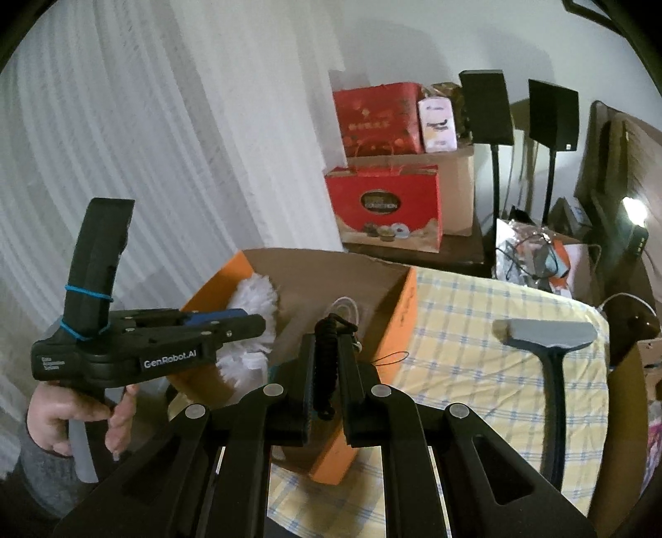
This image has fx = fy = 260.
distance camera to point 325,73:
544 mm.
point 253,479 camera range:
41 mm.
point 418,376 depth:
269 mm.
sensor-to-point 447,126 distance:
554 mm.
